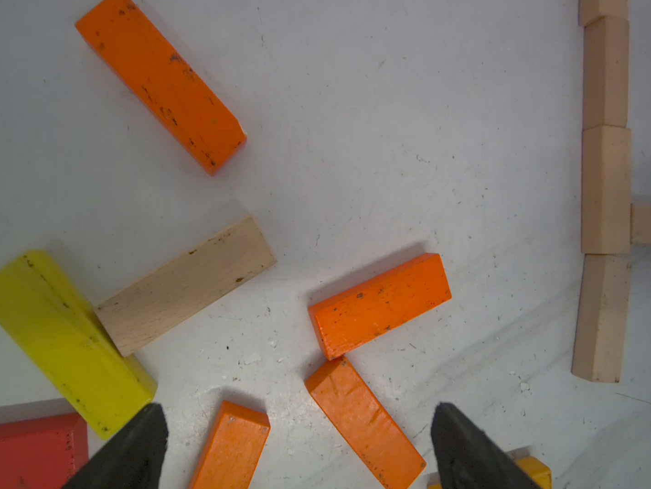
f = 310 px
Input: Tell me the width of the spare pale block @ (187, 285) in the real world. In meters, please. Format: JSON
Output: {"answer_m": 0.028}
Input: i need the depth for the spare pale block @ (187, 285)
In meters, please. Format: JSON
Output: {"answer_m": 0.157}
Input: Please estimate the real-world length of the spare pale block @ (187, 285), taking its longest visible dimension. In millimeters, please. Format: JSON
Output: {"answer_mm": 88}
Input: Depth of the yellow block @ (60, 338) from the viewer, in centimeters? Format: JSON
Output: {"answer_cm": 14.4}
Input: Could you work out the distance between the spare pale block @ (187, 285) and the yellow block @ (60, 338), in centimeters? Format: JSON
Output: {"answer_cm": 6.1}
